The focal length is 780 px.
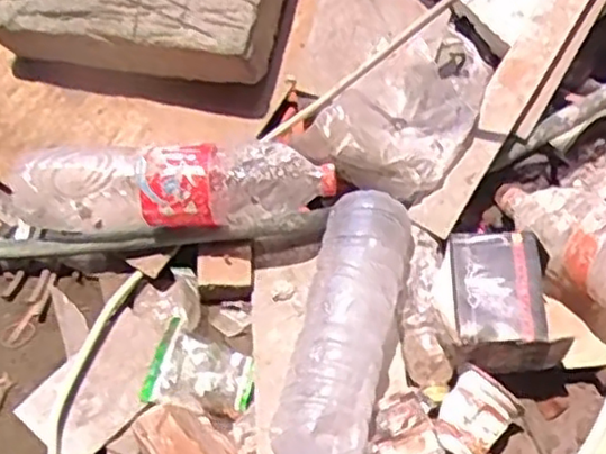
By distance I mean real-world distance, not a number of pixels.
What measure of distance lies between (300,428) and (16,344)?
32.9cm

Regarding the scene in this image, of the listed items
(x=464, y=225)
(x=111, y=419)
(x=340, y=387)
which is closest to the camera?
(x=340, y=387)

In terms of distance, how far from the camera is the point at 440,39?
875 mm

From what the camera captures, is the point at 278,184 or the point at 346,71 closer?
the point at 278,184

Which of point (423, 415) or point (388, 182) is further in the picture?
point (388, 182)

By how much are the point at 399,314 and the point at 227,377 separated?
185 millimetres

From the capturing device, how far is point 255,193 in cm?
77.7

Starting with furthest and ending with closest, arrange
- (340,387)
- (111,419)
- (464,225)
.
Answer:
(464,225), (111,419), (340,387)

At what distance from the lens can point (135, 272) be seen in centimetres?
83.7

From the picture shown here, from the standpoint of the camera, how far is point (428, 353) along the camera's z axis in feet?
2.542

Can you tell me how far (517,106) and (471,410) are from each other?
32.7cm

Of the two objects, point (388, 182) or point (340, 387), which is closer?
point (340, 387)

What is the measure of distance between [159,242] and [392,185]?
0.252 meters

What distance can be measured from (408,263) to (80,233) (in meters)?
0.340

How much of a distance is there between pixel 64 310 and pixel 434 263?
0.393 metres

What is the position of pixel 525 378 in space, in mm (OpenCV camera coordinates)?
(223, 151, 778)

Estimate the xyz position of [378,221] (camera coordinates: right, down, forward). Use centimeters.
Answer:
(7.5, -0.5, 77.5)

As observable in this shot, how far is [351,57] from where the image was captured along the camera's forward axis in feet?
2.890

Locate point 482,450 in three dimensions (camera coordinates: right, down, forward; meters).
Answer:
(0.166, 0.205, 0.716)

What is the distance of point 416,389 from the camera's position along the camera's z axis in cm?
74.0

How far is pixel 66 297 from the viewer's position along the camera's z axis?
845 mm

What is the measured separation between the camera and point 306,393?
2.250ft

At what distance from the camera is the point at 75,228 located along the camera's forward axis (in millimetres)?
818
